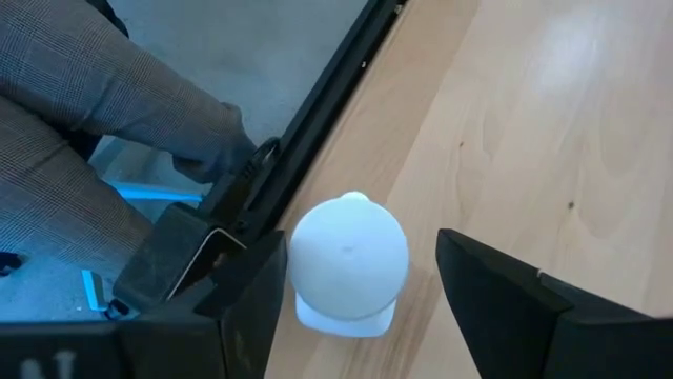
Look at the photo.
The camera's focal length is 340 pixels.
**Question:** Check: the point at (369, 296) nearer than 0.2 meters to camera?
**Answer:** yes

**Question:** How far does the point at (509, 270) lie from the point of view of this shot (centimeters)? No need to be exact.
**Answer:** 8 centimeters

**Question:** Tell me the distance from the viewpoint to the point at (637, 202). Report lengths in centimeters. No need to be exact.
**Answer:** 19 centimeters

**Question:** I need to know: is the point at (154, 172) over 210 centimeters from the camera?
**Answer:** no

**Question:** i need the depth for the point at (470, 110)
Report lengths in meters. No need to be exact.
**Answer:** 0.22 meters

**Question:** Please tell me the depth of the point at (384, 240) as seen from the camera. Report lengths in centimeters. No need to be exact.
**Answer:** 11 centimeters

